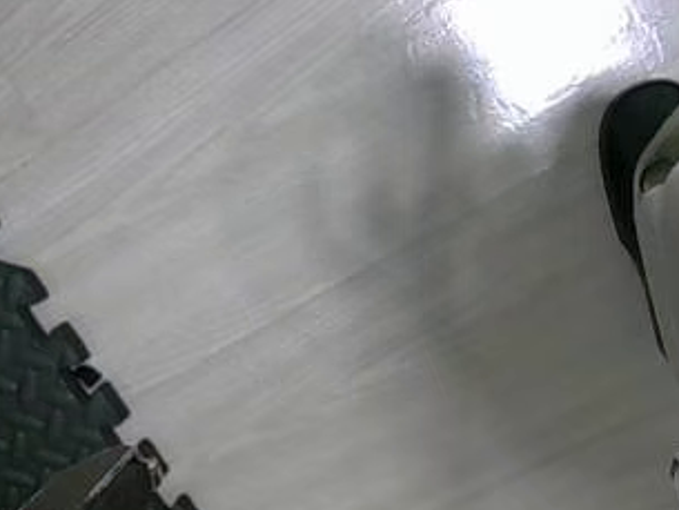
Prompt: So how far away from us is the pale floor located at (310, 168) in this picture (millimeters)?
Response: around 621 millimeters

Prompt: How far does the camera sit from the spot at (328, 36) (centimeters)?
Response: around 60.3 centimeters

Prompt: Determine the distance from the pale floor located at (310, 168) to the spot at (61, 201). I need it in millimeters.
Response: around 180 millimeters

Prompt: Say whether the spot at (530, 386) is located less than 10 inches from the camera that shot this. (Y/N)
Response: N

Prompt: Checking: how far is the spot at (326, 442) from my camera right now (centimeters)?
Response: around 66.0 centimeters

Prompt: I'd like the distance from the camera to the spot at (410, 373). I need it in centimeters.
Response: around 63.9 centimeters

